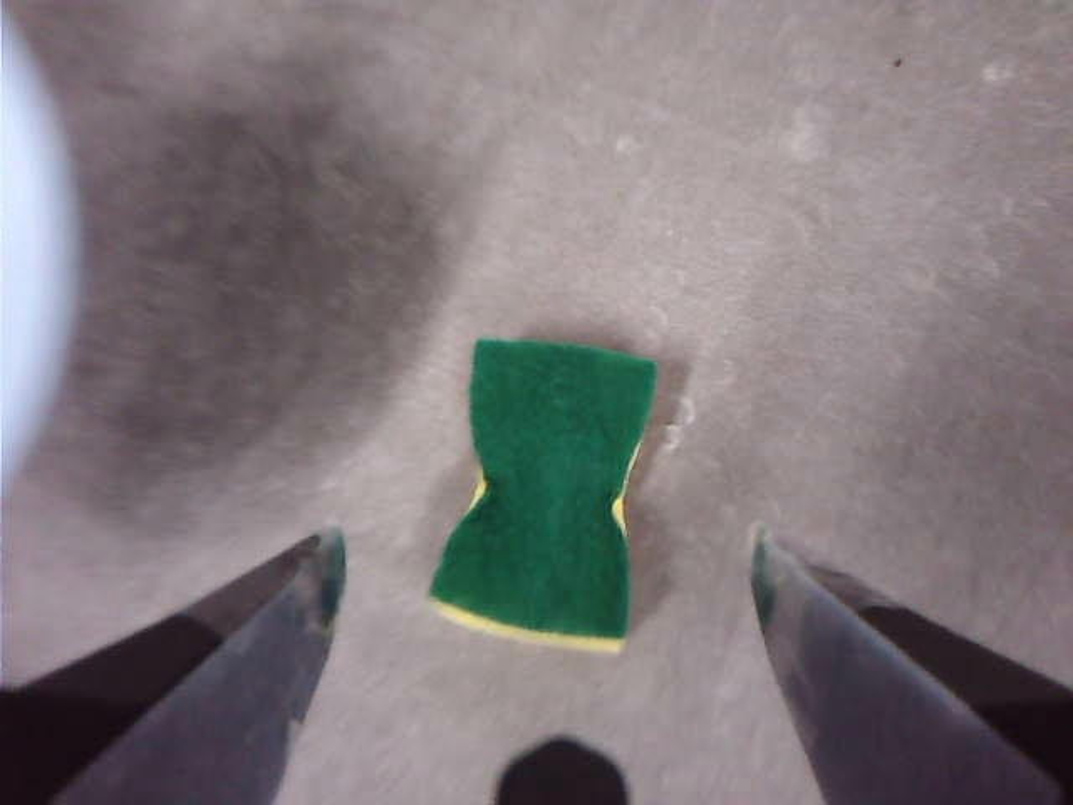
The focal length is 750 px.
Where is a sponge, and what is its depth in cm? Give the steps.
Location: (533, 566)
Opposite edges: (524, 637), (569, 344)
Apparent span = √((569 - 524)² + (637 - 344)²) = 296 px
Physical span ≈ 10.1 cm
Distance = focal length × physical span / apparent span = 750 × 10.1 / 296 = 25.6 cm
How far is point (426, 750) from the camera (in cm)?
27.0
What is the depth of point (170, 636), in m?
0.090
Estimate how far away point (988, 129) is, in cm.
31.5
